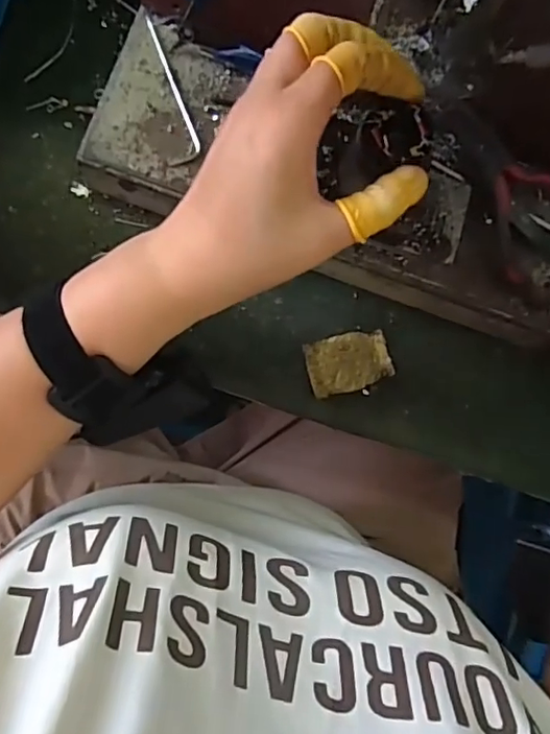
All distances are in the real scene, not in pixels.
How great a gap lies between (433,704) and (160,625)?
114mm

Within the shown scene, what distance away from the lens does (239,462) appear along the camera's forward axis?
0.578 meters

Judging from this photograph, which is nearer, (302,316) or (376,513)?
(302,316)

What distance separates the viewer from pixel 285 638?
10.21 inches

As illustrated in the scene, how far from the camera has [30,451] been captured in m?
0.287

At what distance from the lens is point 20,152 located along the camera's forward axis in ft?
1.187

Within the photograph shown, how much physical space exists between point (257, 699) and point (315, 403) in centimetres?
17.6

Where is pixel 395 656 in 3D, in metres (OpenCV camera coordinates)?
(0.051, 0.122, 0.264)

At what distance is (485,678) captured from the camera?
0.879 ft

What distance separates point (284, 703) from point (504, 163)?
0.282m

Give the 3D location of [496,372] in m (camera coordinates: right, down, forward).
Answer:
(0.142, 0.003, 0.391)

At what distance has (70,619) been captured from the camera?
225mm

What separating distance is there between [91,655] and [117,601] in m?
0.025

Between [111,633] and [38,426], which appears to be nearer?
[111,633]

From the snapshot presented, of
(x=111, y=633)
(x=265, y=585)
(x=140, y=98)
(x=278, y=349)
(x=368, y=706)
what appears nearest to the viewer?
(x=111, y=633)

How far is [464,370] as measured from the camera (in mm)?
391

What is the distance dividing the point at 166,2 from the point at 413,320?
9.45 inches

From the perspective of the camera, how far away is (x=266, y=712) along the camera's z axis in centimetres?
22.9

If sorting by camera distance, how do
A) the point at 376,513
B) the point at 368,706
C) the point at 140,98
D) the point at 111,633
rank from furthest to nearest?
the point at 376,513 → the point at 140,98 → the point at 368,706 → the point at 111,633

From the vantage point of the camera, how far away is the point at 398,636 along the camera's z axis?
27.2 cm

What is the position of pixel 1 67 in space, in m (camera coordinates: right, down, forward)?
(-0.173, -0.190, 0.360)

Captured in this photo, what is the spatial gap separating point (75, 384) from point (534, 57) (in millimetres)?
218

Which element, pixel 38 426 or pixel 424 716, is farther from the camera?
pixel 38 426
